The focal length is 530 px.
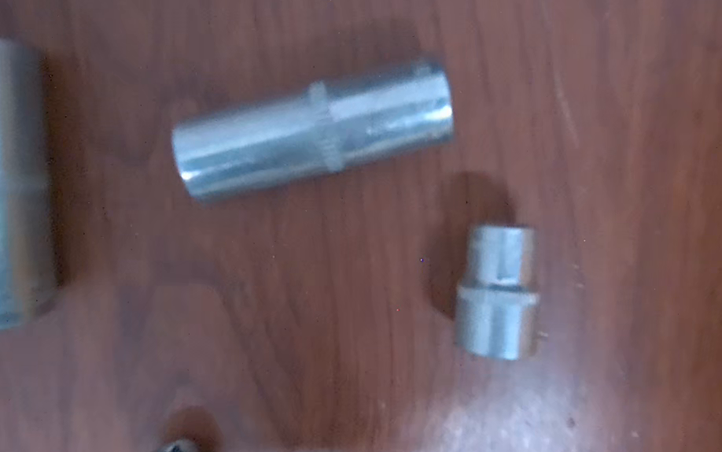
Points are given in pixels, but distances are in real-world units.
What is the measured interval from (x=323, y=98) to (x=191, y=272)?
0.044 metres

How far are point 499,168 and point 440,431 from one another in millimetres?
54

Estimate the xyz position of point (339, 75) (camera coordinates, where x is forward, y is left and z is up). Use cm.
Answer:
(10.1, 0.4, 2.6)

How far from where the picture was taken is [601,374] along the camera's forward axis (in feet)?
0.363

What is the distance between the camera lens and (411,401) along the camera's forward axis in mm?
112

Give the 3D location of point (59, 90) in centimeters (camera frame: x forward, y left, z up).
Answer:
(10.3, 5.7, 2.4)

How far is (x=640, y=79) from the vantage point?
3.94 inches

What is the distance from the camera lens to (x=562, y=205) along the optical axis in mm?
105

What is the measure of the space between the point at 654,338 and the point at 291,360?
0.077 metres

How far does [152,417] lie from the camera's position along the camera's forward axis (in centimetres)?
11.5

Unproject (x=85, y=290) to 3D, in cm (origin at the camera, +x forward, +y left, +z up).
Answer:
(11.0, 5.6, -1.3)

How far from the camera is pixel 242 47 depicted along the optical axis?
0.331ft

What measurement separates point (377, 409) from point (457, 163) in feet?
0.169

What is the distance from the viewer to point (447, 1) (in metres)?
0.099

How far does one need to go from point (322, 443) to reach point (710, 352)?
0.279 feet

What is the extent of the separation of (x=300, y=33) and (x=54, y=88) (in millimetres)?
48

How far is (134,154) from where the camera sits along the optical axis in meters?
0.105

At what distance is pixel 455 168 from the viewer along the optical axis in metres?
0.104
